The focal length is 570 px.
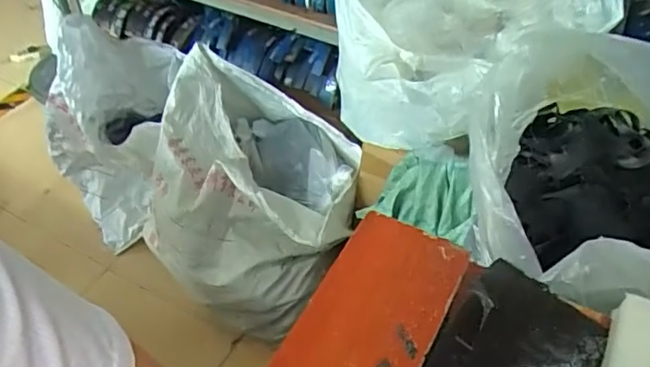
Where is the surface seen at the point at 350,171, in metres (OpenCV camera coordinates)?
(0.064, -0.029, 1.419)

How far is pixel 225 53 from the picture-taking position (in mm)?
1476

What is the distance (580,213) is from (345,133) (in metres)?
0.78

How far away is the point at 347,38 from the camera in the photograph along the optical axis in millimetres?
1028

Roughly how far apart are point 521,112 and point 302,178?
2.330ft

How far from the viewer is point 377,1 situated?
3.480 ft

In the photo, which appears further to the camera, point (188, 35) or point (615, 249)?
point (188, 35)

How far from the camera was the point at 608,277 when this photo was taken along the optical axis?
55.5 cm

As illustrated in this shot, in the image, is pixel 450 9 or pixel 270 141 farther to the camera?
pixel 270 141

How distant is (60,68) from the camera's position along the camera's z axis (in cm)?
130.6

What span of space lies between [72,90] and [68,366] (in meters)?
1.20

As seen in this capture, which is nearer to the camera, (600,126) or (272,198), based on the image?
(600,126)

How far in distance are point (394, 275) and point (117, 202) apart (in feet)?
4.25

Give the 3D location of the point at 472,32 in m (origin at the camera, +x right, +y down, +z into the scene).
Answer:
(0.297, -0.304, 1.147)

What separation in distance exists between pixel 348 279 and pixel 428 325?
0.08 m

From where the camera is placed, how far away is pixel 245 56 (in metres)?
1.47

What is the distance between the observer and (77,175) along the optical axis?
5.350 feet

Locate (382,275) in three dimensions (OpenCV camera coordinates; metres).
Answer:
(0.052, 0.083, 0.515)

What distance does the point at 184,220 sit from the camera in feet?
4.36

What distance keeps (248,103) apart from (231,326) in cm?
60.4

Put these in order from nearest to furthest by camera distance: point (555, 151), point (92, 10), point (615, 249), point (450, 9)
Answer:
1. point (615, 249)
2. point (555, 151)
3. point (450, 9)
4. point (92, 10)

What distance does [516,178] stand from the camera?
0.80 m

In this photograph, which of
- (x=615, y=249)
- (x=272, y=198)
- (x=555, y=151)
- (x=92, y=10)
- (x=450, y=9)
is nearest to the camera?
(x=615, y=249)
